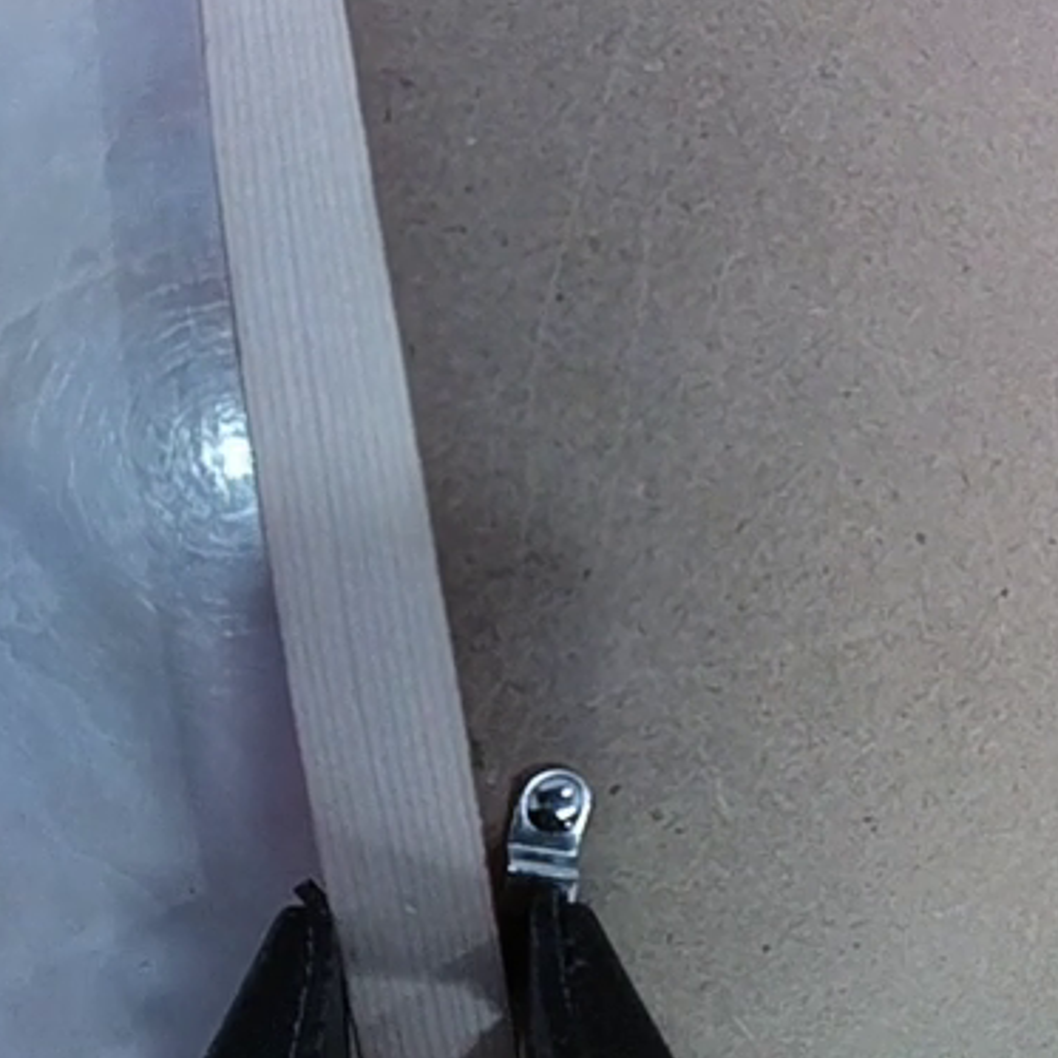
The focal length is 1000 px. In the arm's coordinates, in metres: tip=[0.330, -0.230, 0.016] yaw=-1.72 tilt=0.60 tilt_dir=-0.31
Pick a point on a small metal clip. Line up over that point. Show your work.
Small metal clip: at (551, 806)
Where the gripper would land: (429, 941)
Error right in the picture ≈ 0.014 m
Error up in the picture ≈ 0.013 m
Picture right, in the arm's axes = (cos(yaw), sin(yaw)) = (cos(-1.72), sin(-1.72)) = (-0.149, -0.989)
Picture up, in the arm's axes = (-sin(yaw), cos(yaw)) = (0.989, -0.149)
Move = error right × picture right + error up × picture up = 0.014 × (-0.149, -0.989) + 0.013 × (0.989, -0.149) = (0.011, -0.016) m
Target = tip + move = (0.330, -0.230) + (0.011, -0.016) = (0.341, -0.246) m
Length of the move = √(0.011² + (-0.016)²) = 0.019 m
Lined up before moving (within 0.02 m)? 0.019 < 0.02, so yes
